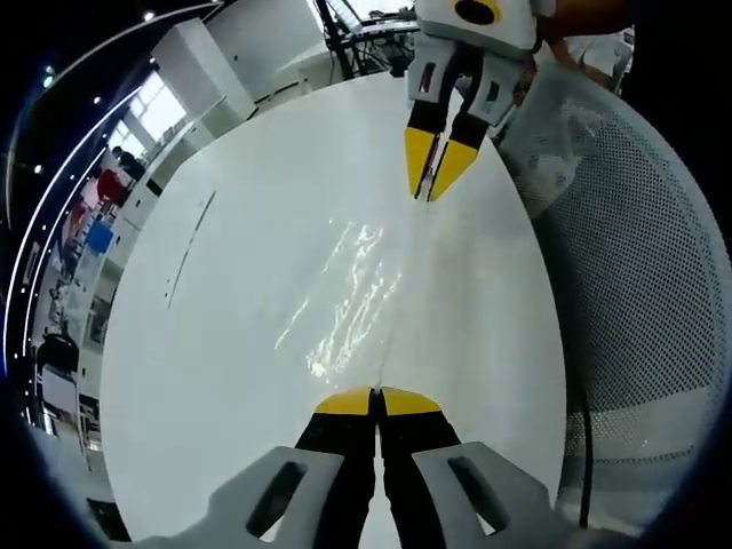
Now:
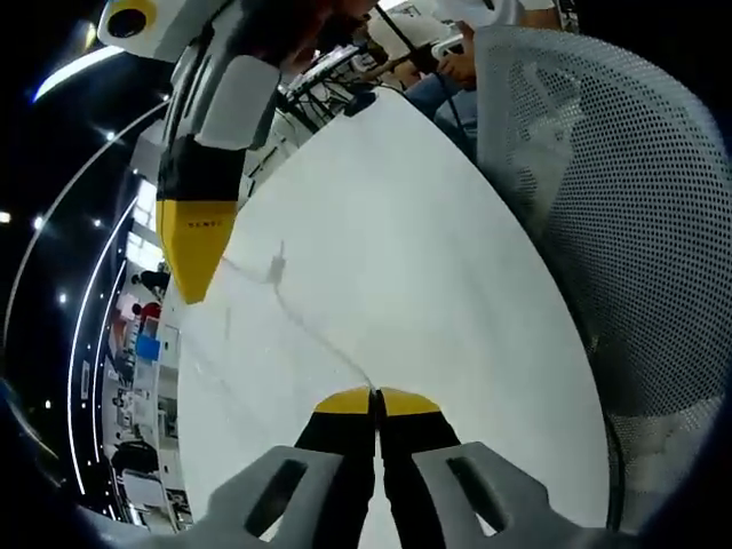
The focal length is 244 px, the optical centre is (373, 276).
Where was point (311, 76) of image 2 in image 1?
[375, 30]
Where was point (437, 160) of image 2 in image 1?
hidden
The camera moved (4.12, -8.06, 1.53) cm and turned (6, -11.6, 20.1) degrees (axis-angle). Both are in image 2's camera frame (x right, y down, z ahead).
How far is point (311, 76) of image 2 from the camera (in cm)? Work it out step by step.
Same point in image 1: (375, 30)
Lens distortion: too large to triangulate
Depth by eye ≈ 55.0 cm
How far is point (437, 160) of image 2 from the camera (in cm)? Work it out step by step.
Same point in image 1: hidden, so can't triangulate
Depth by eye ≈ 29.5 cm
